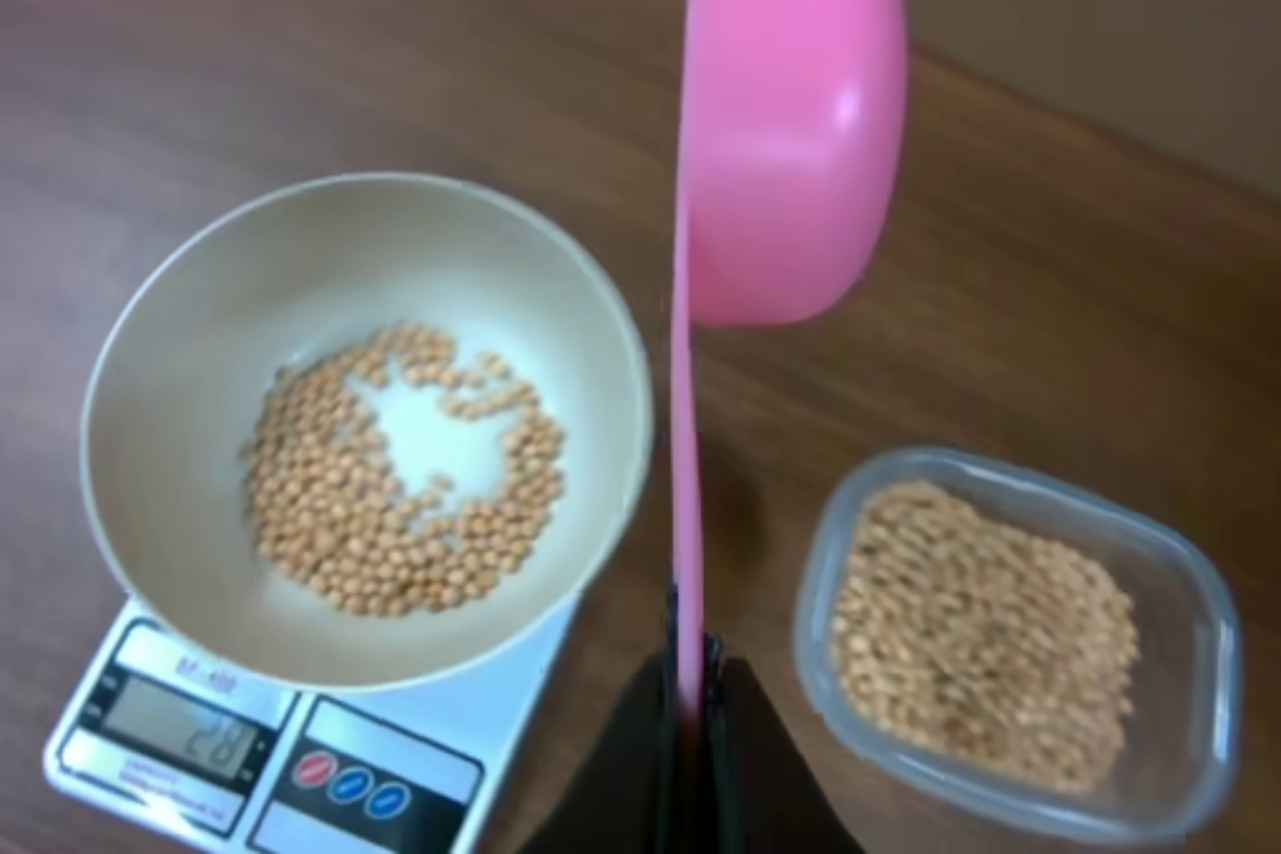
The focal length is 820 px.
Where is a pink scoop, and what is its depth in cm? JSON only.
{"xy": [794, 11], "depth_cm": 10.7}
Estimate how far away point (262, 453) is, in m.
0.297
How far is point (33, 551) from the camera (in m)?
0.317
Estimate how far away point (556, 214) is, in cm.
39.9
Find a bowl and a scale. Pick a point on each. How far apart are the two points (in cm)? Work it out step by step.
Bowl: at (355, 252), depth ~ 29.3 cm
Scale: at (247, 764), depth ~ 28.8 cm
Difference in the image plane ~ 18.7 cm
Depth difference = 29.3 - 28.8 = 0.5 cm
Straight-line distance = sqrt(difference in the image plane**2 + depth difference**2) = sqrt(18.7**2 + 0.5**2) = 18.7 cm
